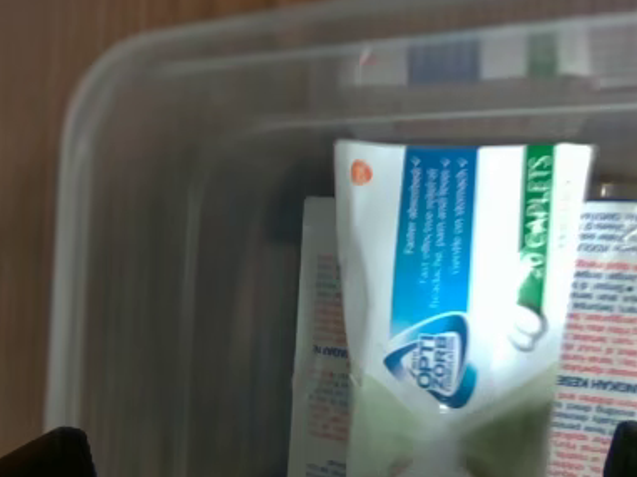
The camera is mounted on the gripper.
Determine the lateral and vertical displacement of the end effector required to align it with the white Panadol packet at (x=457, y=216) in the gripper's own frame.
2.5 centimetres right, 3.2 centimetres up

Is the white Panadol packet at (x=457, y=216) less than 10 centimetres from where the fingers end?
yep

